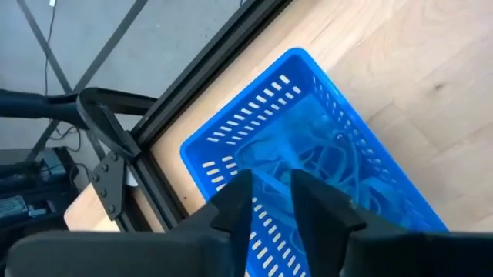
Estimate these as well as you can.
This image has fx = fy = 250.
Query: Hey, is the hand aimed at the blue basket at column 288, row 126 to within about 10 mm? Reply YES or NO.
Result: NO
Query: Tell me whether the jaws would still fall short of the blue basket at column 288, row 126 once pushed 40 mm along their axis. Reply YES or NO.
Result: YES
